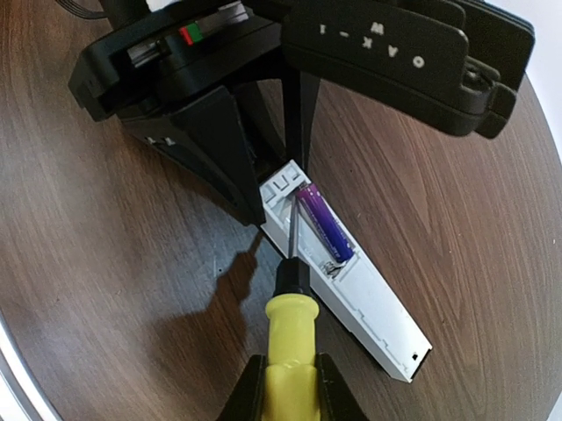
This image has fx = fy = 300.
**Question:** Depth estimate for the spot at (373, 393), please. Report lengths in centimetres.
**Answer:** 16.9 centimetres

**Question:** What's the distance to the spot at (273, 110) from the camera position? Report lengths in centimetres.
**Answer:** 17.2 centimetres

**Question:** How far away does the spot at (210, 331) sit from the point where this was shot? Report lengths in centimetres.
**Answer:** 14.1 centimetres

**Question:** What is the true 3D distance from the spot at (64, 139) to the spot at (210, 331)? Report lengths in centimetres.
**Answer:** 12.8 centimetres

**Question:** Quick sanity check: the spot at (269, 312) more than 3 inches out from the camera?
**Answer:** yes

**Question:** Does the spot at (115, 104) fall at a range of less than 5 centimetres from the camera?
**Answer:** no

